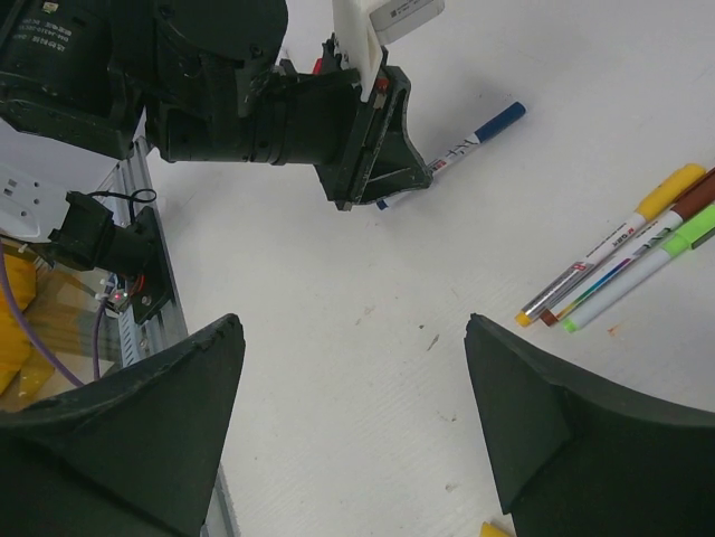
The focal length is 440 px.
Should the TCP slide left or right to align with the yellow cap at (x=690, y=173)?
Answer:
Right.
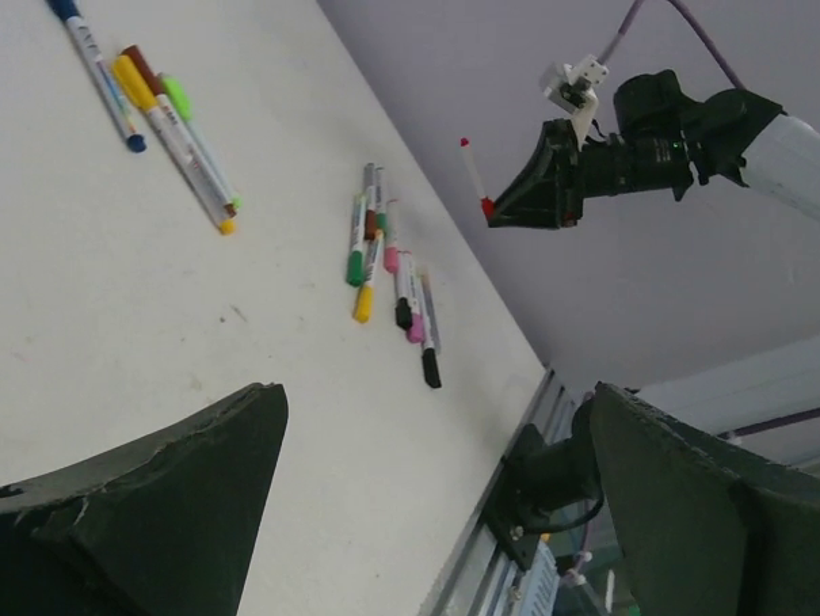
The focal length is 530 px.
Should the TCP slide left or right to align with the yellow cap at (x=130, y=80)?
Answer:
Left.
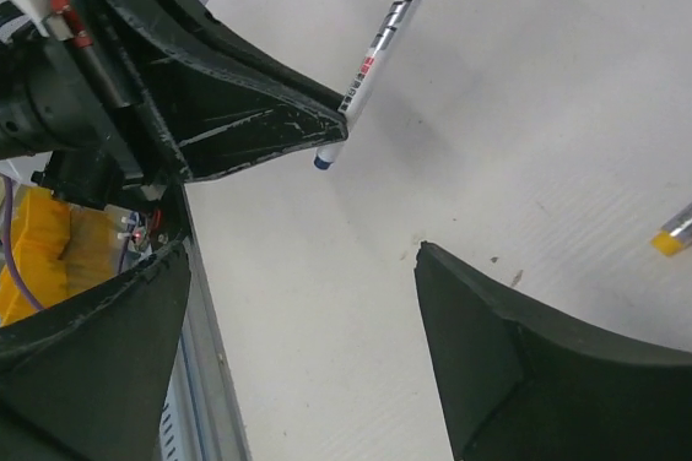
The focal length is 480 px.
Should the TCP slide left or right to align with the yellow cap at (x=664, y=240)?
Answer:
Right.
